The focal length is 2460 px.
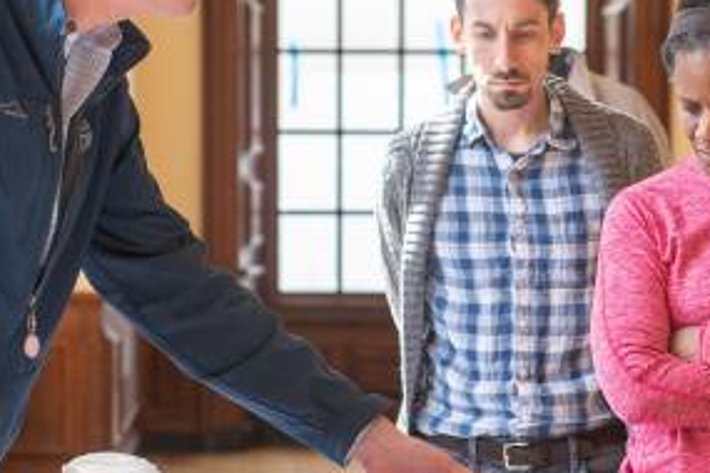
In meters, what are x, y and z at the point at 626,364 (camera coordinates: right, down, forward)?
(0.34, 0.16, 3.10)

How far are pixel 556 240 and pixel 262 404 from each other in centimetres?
85

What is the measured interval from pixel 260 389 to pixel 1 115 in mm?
556

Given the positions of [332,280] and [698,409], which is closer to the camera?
[698,409]

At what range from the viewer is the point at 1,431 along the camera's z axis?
9.00ft

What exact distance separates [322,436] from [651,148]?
1066mm

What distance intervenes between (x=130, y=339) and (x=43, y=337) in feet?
25.7

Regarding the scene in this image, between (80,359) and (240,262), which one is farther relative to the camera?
(240,262)

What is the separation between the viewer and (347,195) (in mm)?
11907

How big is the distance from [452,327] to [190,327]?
785mm

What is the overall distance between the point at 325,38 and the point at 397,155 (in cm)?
811

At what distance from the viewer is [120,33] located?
2849 millimetres

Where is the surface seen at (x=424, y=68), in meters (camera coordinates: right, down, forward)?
(0.34, -0.81, 11.94)

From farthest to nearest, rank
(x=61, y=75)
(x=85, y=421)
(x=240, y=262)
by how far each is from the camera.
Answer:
1. (x=240, y=262)
2. (x=85, y=421)
3. (x=61, y=75)

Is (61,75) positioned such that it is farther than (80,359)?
No

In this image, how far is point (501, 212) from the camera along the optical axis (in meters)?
3.73

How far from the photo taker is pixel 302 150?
39.0 feet

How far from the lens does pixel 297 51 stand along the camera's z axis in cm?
1190

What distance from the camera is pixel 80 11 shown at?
2.73 meters

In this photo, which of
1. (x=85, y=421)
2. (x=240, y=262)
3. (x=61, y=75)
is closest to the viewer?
(x=61, y=75)

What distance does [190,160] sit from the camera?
11.6 m

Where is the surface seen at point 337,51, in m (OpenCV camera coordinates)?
(-0.08, -0.89, 11.91)

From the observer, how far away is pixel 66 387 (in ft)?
29.6
